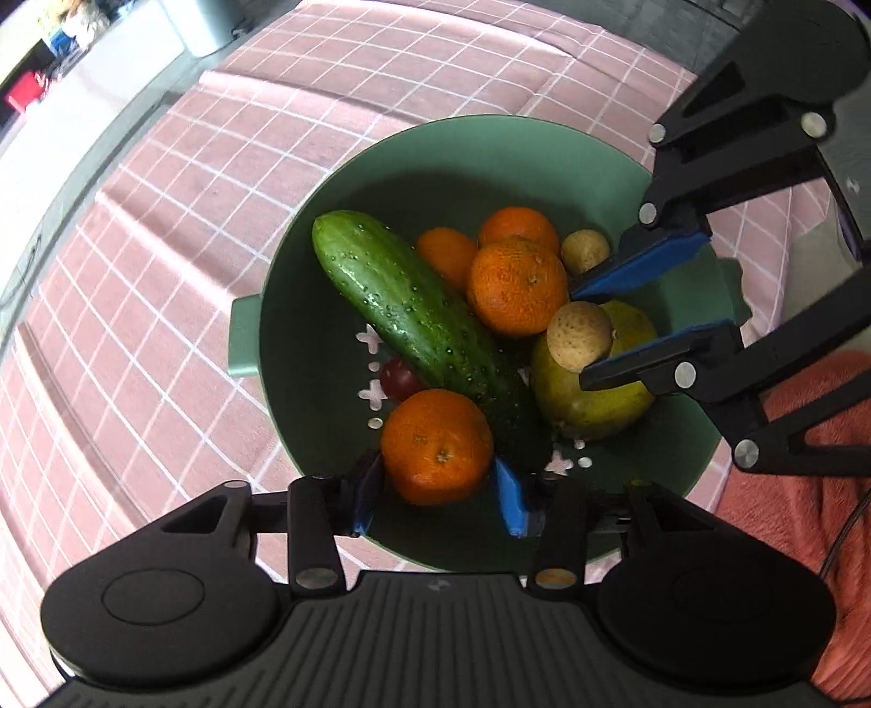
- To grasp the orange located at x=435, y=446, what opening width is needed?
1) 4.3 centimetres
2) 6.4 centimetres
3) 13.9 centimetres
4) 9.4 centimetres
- 1
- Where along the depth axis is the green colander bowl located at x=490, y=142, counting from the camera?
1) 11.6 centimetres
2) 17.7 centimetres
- 2
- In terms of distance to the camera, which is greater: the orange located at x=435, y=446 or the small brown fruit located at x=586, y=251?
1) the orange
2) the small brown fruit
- 2
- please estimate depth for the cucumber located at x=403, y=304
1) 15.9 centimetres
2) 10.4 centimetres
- 1
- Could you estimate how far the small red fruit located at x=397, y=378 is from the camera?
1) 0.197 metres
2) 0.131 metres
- 1
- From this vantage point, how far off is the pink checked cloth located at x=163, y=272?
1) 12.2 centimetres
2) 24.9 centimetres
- 2
